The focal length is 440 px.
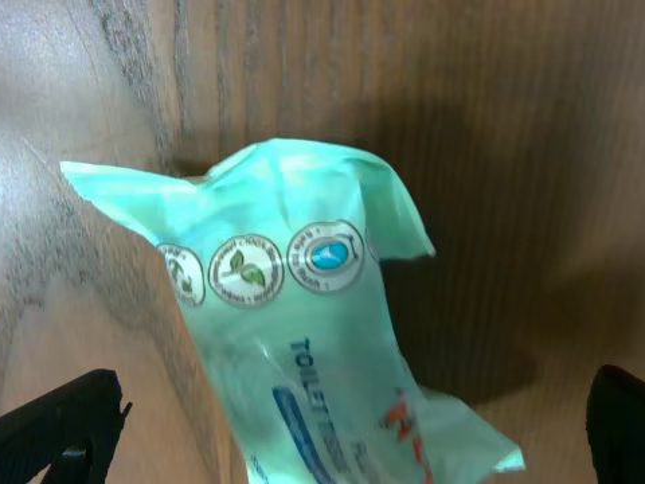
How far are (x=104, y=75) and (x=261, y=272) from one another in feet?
0.220

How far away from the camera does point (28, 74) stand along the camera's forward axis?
10.3 cm

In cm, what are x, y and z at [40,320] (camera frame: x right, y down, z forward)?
(-8.0, 2.2, 12.4)

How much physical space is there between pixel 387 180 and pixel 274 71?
50 mm

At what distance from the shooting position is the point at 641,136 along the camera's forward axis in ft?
0.430

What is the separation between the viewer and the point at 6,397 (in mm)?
130

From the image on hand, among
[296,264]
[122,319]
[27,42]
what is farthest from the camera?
[122,319]

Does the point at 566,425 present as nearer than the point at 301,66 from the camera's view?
No

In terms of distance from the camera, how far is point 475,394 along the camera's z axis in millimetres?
155

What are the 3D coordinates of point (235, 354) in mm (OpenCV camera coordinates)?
(-17, 22, 88)

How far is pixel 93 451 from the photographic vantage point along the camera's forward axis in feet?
0.284

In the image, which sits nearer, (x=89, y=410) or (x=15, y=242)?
(x=89, y=410)

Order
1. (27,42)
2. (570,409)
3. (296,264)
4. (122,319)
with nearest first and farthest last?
1. (296,264)
2. (27,42)
3. (122,319)
4. (570,409)

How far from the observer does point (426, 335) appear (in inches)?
5.67

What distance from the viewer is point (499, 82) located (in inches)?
4.71

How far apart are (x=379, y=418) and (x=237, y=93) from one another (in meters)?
0.085

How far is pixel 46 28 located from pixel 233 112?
1.79 inches

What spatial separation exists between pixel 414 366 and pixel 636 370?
90mm

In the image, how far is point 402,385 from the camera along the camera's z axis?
9.1cm

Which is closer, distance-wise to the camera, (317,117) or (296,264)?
(296,264)

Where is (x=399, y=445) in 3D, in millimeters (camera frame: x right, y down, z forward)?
(17, 44, 94)

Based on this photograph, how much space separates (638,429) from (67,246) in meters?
0.135

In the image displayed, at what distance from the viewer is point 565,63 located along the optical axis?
12.0 cm
